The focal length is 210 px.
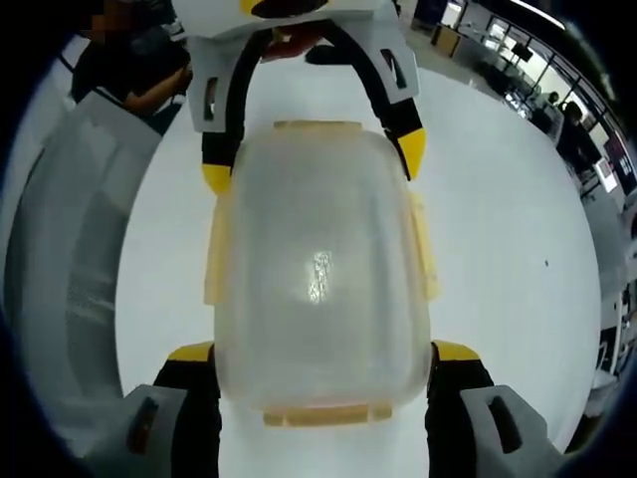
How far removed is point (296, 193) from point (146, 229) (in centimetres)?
18.4

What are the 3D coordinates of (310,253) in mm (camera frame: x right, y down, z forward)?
(-7, 5, 126)

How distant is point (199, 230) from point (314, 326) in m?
0.144

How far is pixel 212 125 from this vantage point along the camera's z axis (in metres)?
0.099

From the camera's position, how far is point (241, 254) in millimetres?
120

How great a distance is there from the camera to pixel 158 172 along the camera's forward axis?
20.1cm

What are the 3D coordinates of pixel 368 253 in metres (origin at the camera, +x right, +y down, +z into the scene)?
(0.029, 0.005, 0.124)

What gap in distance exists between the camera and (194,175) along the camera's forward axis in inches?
7.83

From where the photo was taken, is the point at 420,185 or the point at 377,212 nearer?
the point at 377,212

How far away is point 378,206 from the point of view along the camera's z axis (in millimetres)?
132

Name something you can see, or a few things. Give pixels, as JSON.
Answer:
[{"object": "person", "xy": [135, 70]}]

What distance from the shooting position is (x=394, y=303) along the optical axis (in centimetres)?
11.4

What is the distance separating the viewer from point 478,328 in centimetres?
15.9

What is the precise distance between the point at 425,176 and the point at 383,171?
11.0cm

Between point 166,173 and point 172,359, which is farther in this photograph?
point 166,173

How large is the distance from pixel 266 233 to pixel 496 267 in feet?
0.803

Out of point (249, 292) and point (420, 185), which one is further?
point (420, 185)

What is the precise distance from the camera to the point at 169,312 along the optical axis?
0.498 ft
